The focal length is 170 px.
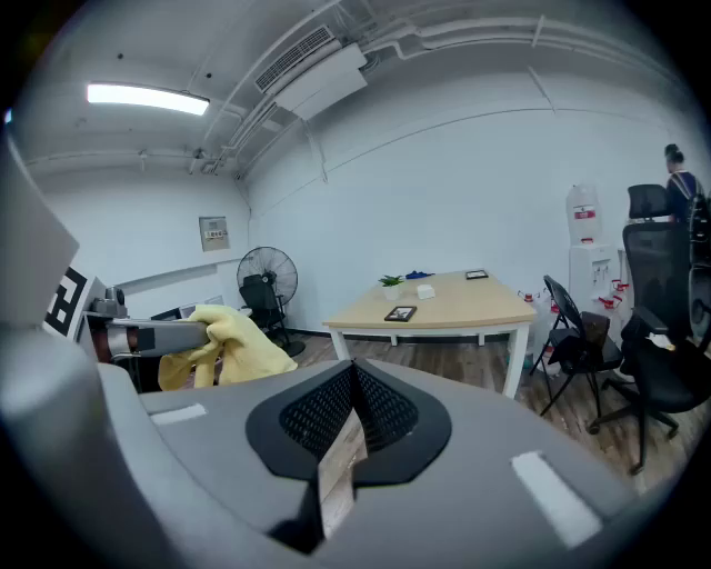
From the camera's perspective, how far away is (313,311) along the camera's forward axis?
7.780 feet

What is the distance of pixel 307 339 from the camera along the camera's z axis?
2365 mm

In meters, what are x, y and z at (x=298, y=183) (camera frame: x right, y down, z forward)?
(-0.790, -1.281, 2.019)

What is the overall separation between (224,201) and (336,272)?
2410 mm

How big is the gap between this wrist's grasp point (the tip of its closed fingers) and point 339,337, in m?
0.882

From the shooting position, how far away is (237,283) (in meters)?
2.516

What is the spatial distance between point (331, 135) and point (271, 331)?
112.92 inches

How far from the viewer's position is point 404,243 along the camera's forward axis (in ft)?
5.129

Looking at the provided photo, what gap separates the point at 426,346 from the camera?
161.3 cm

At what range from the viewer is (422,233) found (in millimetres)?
1463

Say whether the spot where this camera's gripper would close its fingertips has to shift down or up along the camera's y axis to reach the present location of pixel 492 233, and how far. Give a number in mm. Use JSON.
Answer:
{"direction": "up", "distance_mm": 434}

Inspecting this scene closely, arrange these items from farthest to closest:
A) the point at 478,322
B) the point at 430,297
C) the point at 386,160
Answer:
the point at 386,160 > the point at 430,297 > the point at 478,322

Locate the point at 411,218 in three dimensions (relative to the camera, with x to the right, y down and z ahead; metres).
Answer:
(0.510, -0.566, 1.475)

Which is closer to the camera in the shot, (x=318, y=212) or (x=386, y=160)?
(x=386, y=160)

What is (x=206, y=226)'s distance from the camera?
205.8 centimetres

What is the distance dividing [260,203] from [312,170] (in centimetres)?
125.5

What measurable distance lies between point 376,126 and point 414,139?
1.519 feet

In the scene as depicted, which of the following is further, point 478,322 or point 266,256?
point 266,256

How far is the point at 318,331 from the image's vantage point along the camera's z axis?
2.408 meters

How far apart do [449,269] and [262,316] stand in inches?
96.24

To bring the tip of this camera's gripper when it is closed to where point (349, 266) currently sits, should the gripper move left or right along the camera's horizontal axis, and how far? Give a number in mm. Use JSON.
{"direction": "left", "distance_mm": 80}

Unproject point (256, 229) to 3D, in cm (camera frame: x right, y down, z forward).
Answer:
(-179.3, -87.9, 265.9)

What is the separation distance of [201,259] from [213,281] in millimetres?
396

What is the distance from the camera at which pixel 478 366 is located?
1.116 m

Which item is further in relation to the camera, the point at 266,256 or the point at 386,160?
the point at 266,256

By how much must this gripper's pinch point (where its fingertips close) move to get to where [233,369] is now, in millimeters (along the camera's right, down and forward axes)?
(-144, 58, 57)

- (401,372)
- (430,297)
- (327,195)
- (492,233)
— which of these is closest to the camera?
(401,372)
